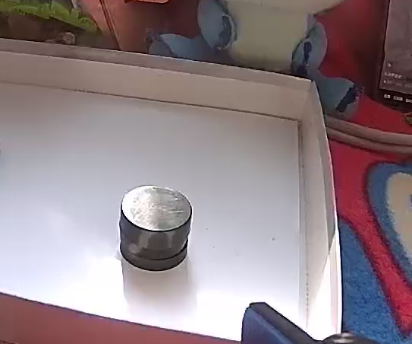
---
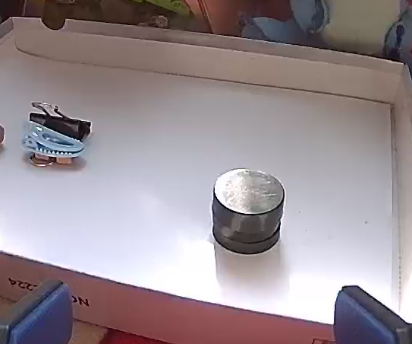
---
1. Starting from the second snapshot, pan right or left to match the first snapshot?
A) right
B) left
A) right
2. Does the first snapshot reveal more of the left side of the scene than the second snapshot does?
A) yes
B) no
B) no
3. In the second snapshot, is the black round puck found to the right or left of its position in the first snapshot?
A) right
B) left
A) right
